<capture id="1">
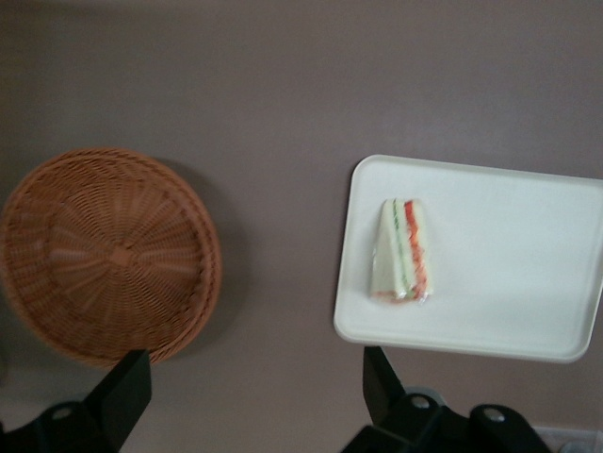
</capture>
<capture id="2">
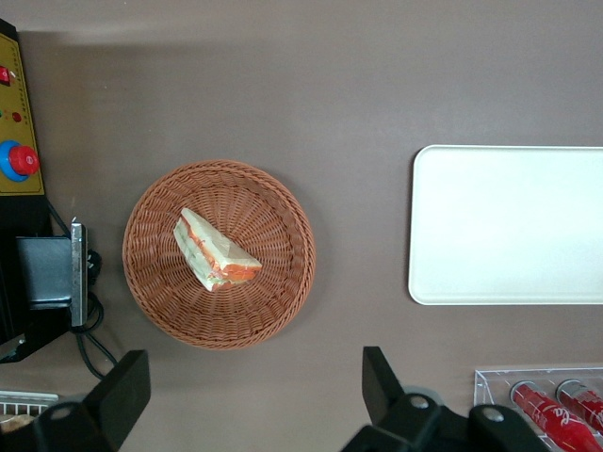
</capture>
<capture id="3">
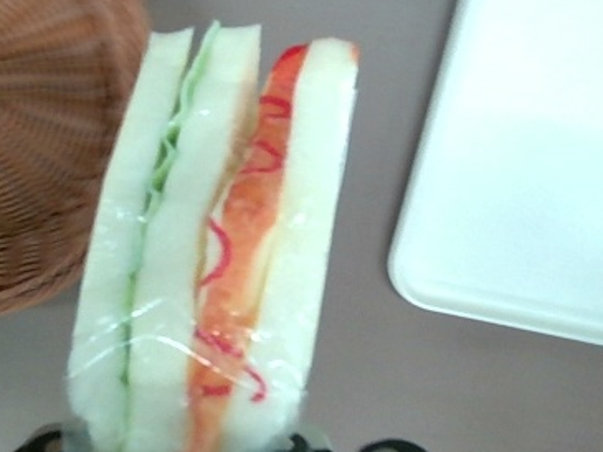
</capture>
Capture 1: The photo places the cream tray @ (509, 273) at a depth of 0.524 metres.
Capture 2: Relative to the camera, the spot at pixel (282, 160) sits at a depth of 0.591 metres.
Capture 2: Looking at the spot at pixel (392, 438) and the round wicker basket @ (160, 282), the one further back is the round wicker basket @ (160, 282).
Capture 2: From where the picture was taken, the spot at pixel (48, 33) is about 0.563 metres away.
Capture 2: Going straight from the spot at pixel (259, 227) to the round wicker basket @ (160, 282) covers 0.184 metres.
